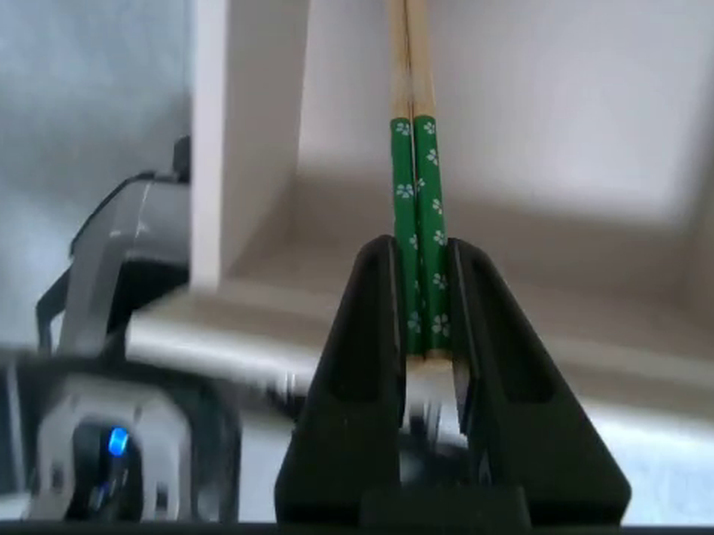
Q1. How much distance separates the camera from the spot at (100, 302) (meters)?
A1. 0.635

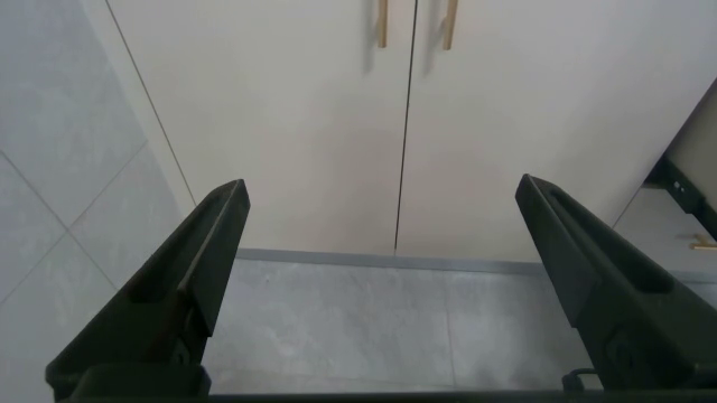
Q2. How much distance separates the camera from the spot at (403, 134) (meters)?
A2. 0.551

